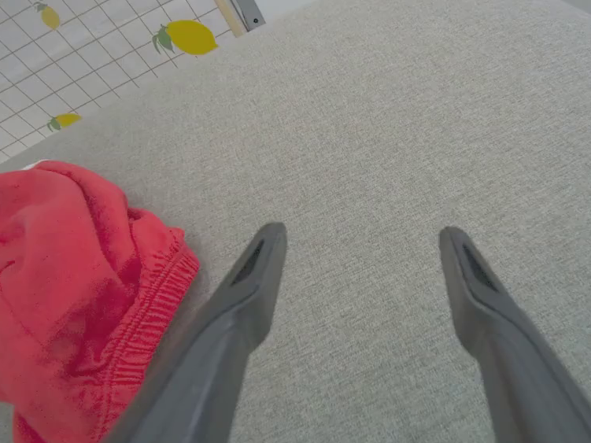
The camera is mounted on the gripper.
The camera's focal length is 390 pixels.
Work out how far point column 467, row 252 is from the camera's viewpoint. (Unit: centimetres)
That's 9.2 centimetres.
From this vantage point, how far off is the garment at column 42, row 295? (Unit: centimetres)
About 19.0 centimetres from the camera.
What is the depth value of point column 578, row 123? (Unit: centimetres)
Depth: 19.6 centimetres.
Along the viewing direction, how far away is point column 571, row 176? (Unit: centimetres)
18.2 centimetres, roughly.
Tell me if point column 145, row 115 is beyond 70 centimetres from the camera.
nope
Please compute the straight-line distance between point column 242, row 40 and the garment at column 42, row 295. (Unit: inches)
Somewhere around 12.2 inches.
